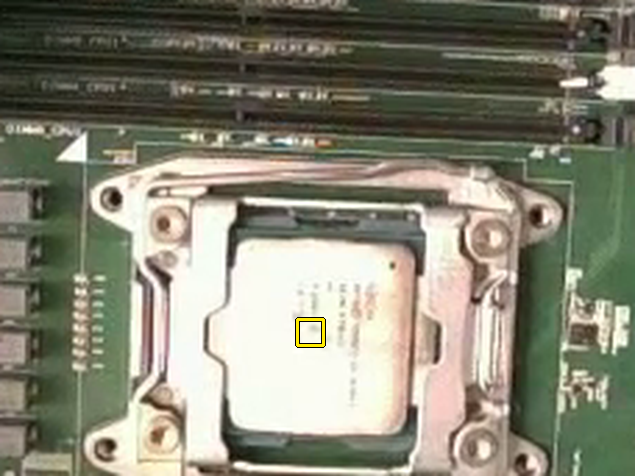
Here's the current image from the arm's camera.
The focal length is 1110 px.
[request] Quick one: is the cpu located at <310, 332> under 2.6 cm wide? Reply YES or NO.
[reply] NO.
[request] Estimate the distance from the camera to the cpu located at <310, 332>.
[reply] ~24.1 cm.
